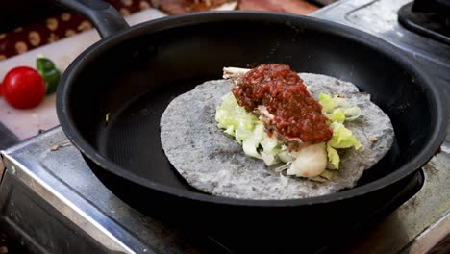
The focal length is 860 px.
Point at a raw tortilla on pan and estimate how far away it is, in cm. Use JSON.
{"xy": [251, 173], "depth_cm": 61.6}
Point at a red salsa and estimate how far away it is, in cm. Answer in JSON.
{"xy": [284, 102], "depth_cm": 61.3}
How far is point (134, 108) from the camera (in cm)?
69.3
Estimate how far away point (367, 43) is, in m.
0.699
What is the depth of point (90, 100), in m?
0.666
